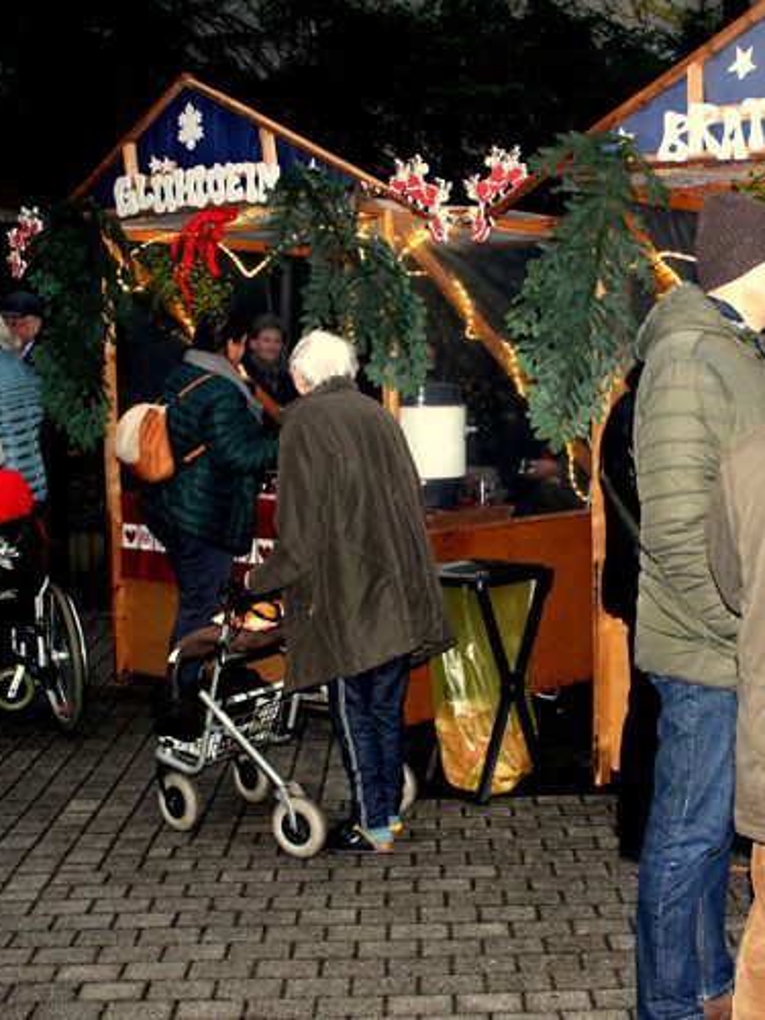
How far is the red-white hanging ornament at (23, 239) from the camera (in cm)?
788.3
